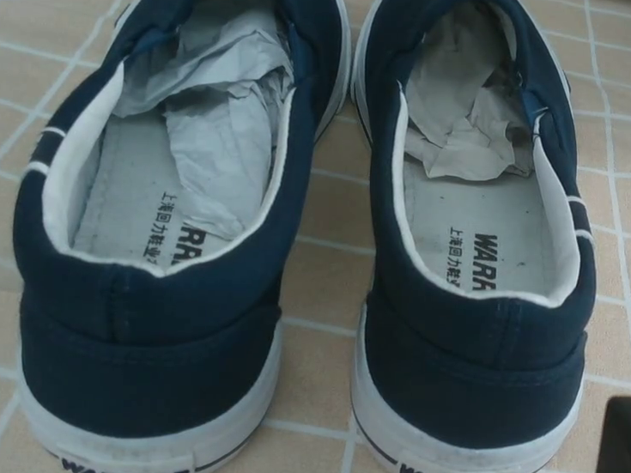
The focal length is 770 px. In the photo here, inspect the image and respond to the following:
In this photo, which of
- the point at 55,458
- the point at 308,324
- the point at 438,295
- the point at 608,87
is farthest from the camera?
the point at 608,87

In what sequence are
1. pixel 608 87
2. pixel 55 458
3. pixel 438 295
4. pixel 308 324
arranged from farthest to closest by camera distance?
pixel 608 87
pixel 308 324
pixel 55 458
pixel 438 295

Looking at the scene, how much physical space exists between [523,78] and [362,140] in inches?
4.14

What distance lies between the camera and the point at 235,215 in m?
0.267

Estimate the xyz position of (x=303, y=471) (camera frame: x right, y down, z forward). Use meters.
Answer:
(-0.004, 0.072, 0.237)

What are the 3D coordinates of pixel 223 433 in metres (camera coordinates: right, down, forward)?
(-0.026, 0.056, 0.222)

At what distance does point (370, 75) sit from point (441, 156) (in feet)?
0.141

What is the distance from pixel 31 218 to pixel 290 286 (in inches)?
4.39

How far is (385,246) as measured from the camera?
0.209m

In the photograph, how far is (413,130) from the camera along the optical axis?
0.309 meters

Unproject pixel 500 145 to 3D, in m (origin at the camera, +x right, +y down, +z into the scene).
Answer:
(0.071, -0.035, 0.294)

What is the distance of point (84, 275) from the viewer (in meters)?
0.179

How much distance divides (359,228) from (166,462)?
0.132 metres

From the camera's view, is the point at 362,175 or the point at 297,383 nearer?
the point at 297,383

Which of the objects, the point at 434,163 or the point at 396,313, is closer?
the point at 396,313

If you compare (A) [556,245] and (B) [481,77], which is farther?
(B) [481,77]

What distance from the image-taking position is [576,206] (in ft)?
0.728

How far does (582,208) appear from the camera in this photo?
22.2cm

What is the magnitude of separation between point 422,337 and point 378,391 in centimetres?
3.4

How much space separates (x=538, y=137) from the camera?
0.827 feet

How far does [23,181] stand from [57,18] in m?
0.207

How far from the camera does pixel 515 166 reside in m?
0.288

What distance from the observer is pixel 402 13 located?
295 mm
